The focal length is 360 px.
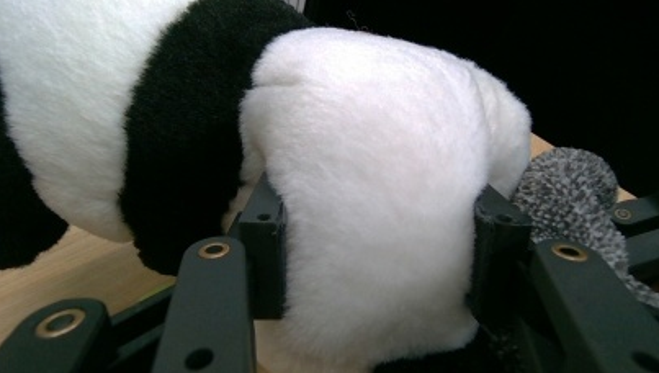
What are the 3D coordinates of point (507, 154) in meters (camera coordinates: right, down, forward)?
(0.047, -0.009, 0.094)

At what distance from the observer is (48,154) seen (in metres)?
0.106

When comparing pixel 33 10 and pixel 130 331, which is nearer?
pixel 130 331

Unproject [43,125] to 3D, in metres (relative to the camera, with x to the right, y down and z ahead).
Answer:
(-0.084, -0.018, 0.103)

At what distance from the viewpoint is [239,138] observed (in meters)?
0.094

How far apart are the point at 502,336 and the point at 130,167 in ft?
0.333

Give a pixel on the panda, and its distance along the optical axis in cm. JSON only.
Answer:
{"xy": [378, 154], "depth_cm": 7.5}

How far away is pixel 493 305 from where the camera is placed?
7.7 centimetres

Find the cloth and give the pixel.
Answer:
(568, 187)

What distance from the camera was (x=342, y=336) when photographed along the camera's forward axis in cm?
8.0

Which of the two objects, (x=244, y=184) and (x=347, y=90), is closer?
(x=347, y=90)

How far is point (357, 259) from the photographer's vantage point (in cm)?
7.7

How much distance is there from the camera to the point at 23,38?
0.329 ft

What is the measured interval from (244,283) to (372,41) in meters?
0.062

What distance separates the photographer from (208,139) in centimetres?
9.3

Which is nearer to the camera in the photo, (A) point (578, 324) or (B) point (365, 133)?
(A) point (578, 324)

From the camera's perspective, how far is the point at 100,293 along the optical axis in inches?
7.61
